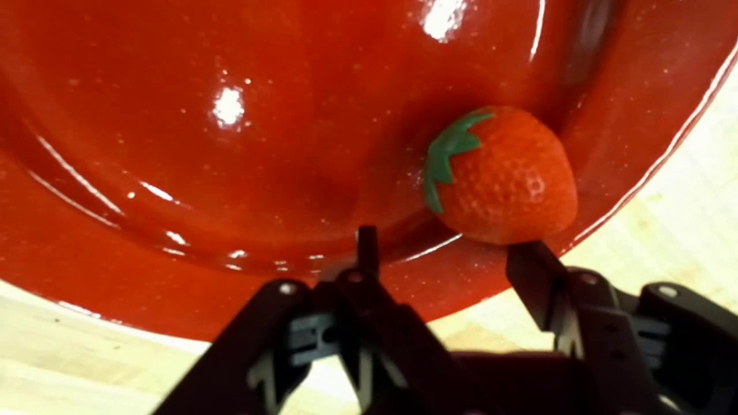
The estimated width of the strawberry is 4.6 cm.
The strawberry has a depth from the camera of 12.5 cm.
